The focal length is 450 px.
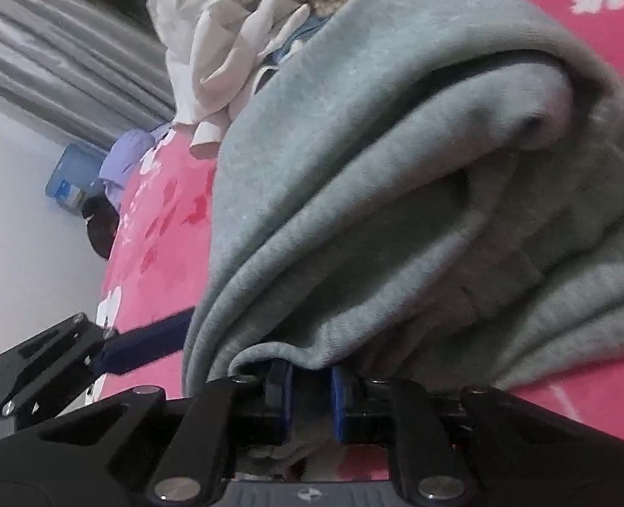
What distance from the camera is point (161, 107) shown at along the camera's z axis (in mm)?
1701

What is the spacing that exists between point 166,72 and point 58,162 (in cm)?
58.3

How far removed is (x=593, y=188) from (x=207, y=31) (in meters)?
0.435

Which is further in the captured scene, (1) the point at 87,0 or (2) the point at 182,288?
(1) the point at 87,0

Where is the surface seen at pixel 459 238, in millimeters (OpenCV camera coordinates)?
(35, -4, 104)

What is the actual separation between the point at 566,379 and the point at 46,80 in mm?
1975

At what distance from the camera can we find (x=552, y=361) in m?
0.123

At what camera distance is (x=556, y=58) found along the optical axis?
9.1 centimetres

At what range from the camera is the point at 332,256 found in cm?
11.2

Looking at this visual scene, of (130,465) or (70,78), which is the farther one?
(70,78)

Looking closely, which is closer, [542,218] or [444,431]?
[444,431]

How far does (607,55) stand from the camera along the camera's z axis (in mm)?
155

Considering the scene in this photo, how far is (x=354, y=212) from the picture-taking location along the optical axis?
102mm

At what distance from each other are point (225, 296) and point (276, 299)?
14mm

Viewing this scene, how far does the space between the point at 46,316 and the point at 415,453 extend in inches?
63.77

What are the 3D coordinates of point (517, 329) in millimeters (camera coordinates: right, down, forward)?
(63, 23, 128)

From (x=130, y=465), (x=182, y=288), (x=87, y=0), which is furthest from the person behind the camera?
(x=87, y=0)

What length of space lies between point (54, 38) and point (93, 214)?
777 millimetres

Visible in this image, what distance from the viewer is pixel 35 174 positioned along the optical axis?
1.700m

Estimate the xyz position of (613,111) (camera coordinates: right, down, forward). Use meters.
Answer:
(0.079, -0.037, 0.096)

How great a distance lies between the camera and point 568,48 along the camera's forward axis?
0.088 meters

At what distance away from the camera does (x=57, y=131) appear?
169.9 cm

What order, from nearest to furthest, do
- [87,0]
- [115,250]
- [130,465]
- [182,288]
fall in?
[130,465] < [182,288] < [115,250] < [87,0]
